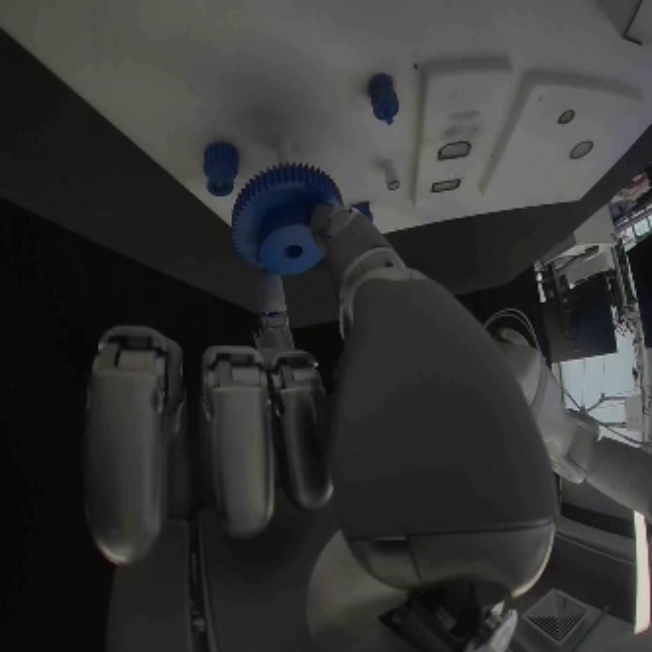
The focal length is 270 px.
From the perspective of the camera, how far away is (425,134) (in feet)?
0.456

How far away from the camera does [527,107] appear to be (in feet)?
0.361

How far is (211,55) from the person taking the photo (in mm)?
86

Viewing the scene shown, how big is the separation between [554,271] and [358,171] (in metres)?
1.715

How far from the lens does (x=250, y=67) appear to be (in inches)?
3.79

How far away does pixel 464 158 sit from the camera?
157mm

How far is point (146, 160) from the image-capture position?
131mm

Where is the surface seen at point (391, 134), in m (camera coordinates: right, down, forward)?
(0.041, -0.097, 0.147)

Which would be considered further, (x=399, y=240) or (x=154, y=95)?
(x=399, y=240)

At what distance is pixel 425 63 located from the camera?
10.2cm

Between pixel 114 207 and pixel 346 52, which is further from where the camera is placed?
pixel 114 207

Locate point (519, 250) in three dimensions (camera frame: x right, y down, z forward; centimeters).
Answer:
(32.6, -10.2, 36.6)

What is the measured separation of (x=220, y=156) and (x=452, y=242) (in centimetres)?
29.4

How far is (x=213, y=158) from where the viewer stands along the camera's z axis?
5.18 inches

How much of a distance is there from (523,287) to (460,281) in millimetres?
1108

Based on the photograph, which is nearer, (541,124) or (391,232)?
(541,124)
